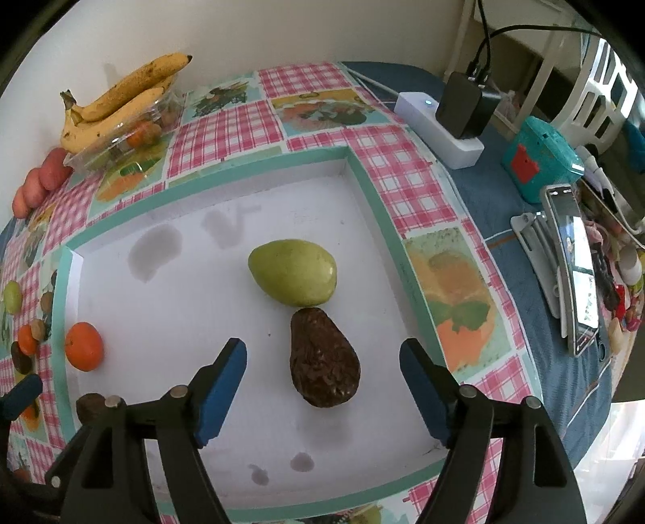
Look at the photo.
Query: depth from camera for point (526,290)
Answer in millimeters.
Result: 163 mm
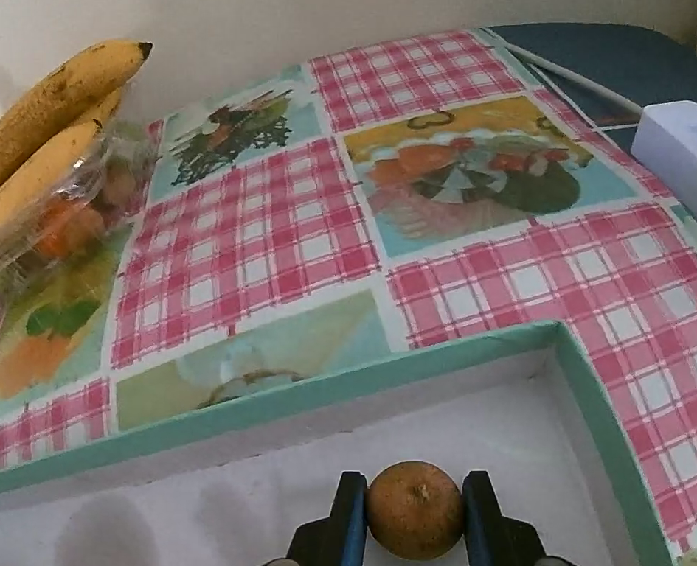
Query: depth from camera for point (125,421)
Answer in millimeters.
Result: 156 mm
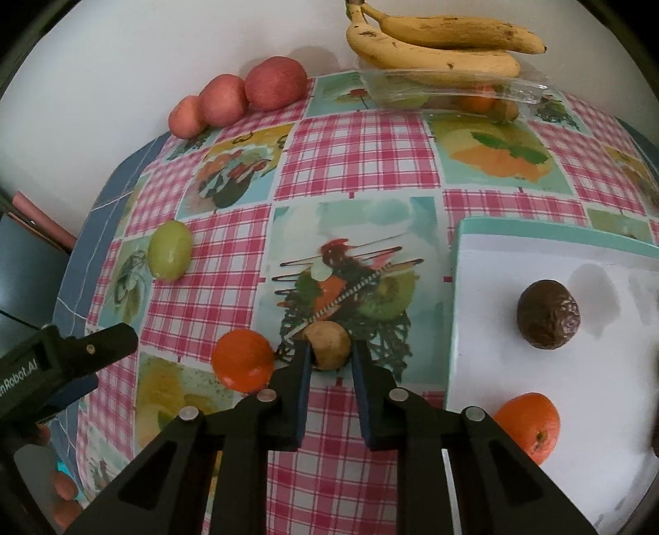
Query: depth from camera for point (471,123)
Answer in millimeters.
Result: 165 mm
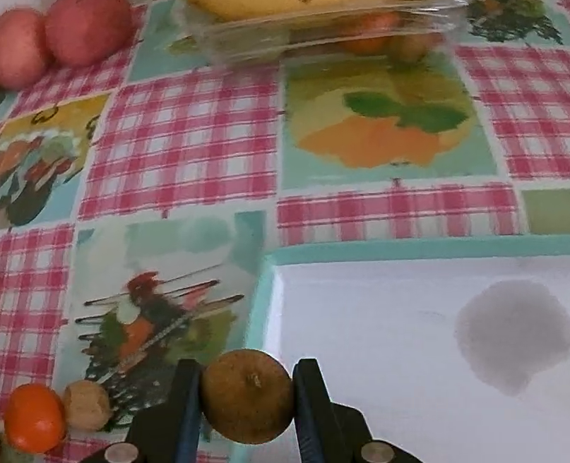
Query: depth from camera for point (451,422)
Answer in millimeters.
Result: 156 mm
